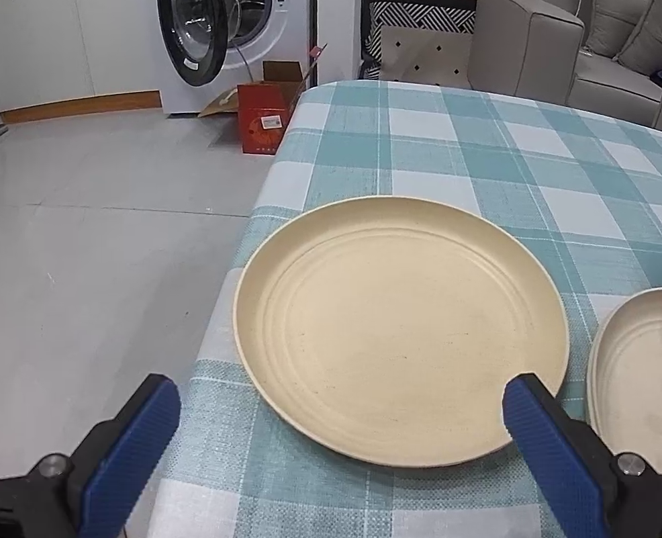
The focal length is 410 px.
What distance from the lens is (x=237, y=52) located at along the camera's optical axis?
1.289 m

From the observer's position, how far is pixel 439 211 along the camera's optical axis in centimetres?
29.6

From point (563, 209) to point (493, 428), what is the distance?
25.0 cm

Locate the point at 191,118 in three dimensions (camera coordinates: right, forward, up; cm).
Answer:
(-55.6, 149.3, 59.3)

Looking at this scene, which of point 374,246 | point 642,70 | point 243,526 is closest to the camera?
point 243,526

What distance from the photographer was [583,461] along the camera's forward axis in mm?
67

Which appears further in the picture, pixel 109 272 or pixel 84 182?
pixel 84 182

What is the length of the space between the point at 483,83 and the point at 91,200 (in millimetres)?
1508

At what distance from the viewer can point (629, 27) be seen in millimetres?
1123

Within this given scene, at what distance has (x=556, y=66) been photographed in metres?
0.991

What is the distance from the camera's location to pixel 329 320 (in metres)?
0.250

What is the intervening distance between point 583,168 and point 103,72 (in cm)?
185.7

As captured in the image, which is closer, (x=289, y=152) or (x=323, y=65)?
(x=289, y=152)

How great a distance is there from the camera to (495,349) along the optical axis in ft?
0.773

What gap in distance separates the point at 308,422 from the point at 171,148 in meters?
1.360

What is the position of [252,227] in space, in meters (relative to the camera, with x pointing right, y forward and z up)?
(-0.062, 0.320, 0.033)

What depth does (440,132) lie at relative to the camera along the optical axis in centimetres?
44.2

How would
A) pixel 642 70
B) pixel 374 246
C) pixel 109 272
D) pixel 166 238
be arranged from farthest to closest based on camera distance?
1. pixel 642 70
2. pixel 166 238
3. pixel 109 272
4. pixel 374 246

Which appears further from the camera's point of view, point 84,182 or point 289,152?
point 84,182

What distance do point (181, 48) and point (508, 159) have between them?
1247 mm

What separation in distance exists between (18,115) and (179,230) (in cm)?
161.5

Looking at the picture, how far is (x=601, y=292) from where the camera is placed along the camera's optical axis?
27.0cm

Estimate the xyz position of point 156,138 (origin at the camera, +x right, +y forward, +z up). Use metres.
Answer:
(-0.658, 1.397, 0.485)
